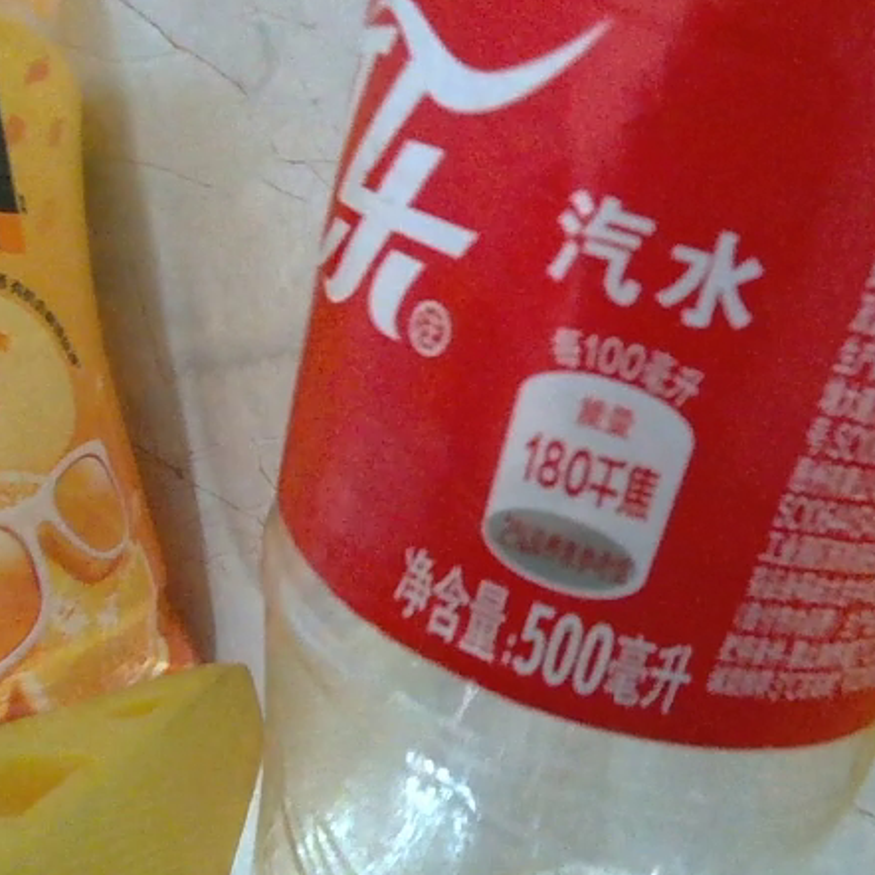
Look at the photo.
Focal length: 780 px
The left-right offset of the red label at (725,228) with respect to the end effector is 7 millimeters to the right.
